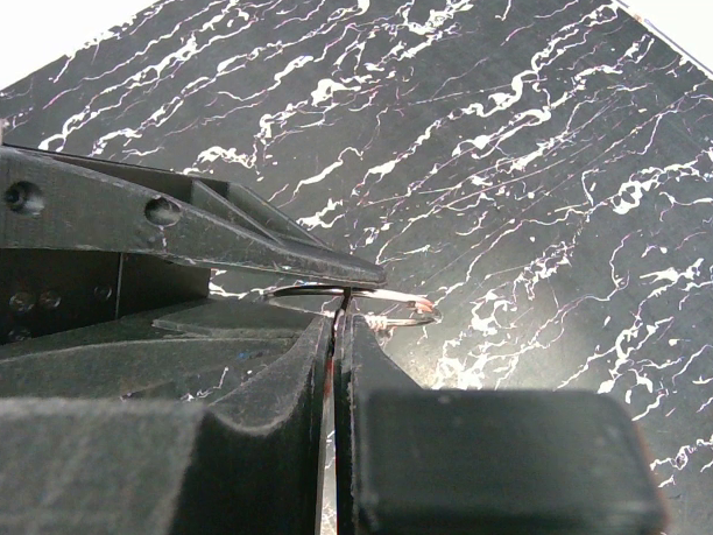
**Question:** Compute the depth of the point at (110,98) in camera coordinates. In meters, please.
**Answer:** about 0.551 m

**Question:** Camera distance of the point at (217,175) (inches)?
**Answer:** about 19.8 in

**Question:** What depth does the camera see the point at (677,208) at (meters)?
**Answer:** about 0.453 m

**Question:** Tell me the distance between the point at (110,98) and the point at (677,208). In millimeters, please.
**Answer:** about 643 mm

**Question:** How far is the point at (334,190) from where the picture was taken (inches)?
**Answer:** about 19.2 in

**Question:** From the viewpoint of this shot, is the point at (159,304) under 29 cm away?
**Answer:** yes

